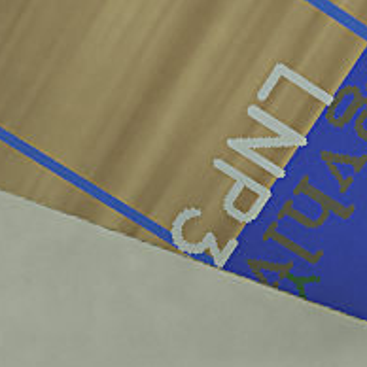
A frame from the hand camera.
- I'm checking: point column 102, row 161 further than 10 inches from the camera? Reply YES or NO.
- NO
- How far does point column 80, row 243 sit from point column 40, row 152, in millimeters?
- About 21 millimeters
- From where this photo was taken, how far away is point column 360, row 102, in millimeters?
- About 180 millimeters
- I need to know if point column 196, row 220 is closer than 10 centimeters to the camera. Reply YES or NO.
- NO
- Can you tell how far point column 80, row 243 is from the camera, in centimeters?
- About 19.4 centimeters
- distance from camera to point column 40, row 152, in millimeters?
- About 190 millimeters
